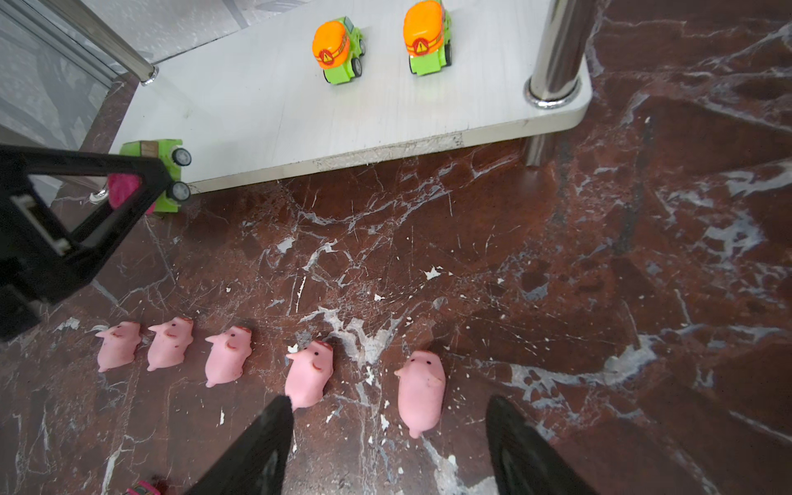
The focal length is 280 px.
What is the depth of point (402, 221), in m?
0.254
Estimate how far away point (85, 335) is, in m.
0.356
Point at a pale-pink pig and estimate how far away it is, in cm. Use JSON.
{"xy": [174, 332], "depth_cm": 27.6}
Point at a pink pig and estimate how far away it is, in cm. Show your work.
Position in the image: (422, 375)
Edges: (398, 396), (444, 391)
Apparent size = √((444 − 398)² + (396 − 391)²) = 46 px
Real size ≈ 3.1 cm
Depth = focal length × real size ÷ apparent size = 280 × 3.1 ÷ 46 = 18.9 cm
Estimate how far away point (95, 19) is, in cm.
32.0
